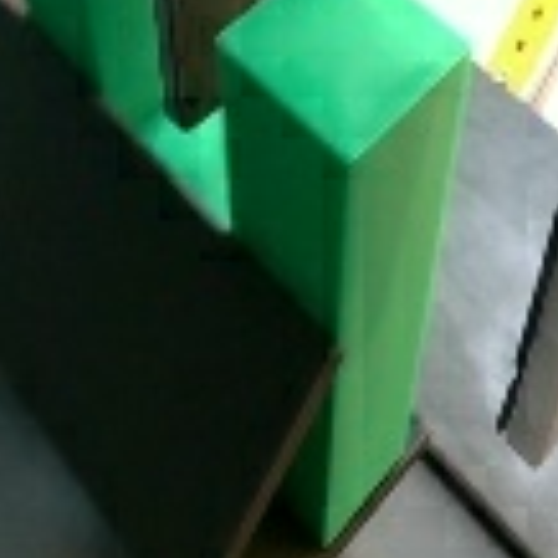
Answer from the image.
Q1. Locate any dark fixture with one point. (Use "skip" if it's out of view.)
A1. (110, 335)

Q2. Say the depth of the spot at (258, 289). (in cm)
A2. 15.0 cm from the camera.

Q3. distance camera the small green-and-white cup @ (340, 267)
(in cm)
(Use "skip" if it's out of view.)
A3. skip

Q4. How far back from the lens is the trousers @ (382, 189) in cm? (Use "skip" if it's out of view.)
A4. skip

